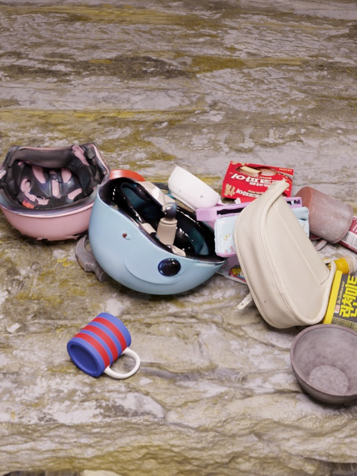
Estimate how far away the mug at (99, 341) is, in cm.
100.1
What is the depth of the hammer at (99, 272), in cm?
127.3
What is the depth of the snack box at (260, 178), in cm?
139.9
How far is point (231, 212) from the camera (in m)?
1.106
